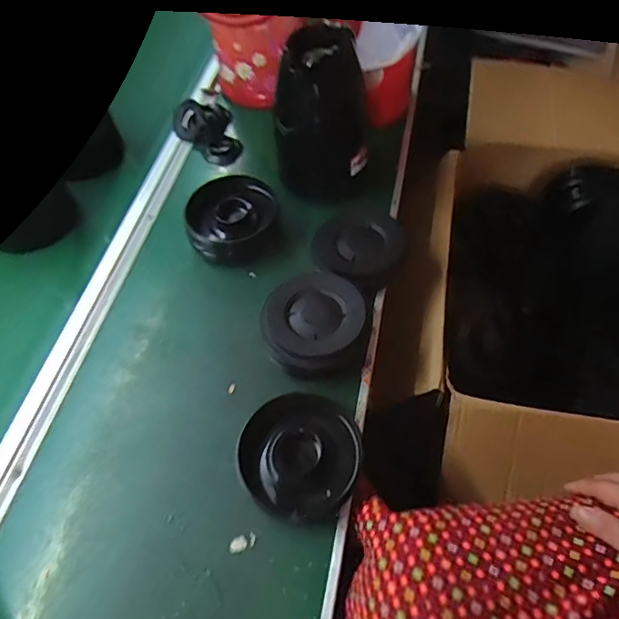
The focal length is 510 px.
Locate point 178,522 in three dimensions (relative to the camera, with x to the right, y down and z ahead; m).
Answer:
(-0.127, 0.207, 0.495)

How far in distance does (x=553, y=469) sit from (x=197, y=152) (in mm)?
660

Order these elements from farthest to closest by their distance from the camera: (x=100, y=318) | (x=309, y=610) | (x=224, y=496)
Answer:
1. (x=100, y=318)
2. (x=224, y=496)
3. (x=309, y=610)

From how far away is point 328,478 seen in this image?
50.7cm

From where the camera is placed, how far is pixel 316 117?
2.122 ft

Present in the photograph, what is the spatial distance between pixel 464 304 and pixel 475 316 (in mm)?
31

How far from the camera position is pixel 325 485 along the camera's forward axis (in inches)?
19.72

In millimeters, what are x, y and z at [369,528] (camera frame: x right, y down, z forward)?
(53, 193, 451)

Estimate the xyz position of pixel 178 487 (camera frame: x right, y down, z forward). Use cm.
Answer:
(-13.2, 17.9, 51.4)

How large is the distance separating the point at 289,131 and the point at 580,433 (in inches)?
19.92

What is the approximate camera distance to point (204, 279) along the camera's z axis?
655 mm

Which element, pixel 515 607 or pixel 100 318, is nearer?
pixel 515 607

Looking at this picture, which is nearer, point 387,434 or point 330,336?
point 330,336

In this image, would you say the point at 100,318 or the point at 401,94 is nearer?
the point at 100,318

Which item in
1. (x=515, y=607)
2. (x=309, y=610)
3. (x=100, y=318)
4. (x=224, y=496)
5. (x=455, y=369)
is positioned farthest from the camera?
(x=455, y=369)

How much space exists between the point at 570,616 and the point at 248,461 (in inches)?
11.45

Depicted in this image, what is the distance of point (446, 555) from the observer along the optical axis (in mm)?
396

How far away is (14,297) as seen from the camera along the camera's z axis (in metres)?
0.766

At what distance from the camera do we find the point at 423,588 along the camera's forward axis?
0.380 m

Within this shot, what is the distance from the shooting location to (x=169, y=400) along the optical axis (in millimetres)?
573

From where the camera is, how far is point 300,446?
519mm

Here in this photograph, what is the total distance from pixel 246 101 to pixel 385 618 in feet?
2.533

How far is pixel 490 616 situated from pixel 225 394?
0.327 meters
